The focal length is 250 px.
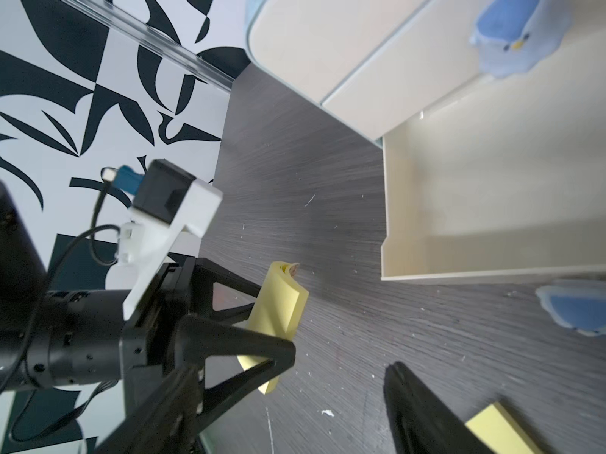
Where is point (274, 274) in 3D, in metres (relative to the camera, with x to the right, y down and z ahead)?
(-0.023, 0.035, 0.200)

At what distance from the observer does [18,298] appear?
13.5cm

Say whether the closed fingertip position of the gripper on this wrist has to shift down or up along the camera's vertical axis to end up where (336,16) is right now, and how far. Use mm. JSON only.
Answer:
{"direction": "up", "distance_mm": 136}

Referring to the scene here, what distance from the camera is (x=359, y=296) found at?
0.241 m

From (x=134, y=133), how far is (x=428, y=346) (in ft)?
2.399

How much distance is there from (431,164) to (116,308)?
25.2 cm

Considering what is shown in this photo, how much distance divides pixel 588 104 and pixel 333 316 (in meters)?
0.227

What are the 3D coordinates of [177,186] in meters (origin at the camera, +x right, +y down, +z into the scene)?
(-0.075, -0.023, 0.150)

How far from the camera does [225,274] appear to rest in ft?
0.749

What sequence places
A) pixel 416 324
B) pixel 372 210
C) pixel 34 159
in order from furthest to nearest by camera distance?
pixel 34 159
pixel 372 210
pixel 416 324

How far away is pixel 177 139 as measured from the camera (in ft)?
2.234

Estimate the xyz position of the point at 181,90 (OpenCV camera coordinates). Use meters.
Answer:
(-0.331, -0.346, 0.683)

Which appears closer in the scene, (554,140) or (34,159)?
(554,140)

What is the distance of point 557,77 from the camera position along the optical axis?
15.7 cm

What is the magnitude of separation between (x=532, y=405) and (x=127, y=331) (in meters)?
0.222

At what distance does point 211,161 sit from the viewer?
2.411 ft

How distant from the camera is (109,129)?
58.7 cm

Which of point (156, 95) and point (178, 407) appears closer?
point (178, 407)

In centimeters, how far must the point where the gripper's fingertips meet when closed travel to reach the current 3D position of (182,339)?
7.7

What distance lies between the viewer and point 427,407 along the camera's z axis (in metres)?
0.069

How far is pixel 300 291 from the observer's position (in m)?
0.180

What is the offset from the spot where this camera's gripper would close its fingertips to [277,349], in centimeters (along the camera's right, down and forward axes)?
(-1.5, 2.3, 7.1)

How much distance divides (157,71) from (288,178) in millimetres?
534

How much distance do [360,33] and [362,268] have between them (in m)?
0.177

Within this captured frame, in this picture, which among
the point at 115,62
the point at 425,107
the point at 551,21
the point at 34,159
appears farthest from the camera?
the point at 115,62

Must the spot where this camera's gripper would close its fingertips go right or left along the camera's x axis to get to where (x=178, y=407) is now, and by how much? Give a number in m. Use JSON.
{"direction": "left", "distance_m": 0.037}

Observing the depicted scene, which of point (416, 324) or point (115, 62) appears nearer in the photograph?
point (416, 324)
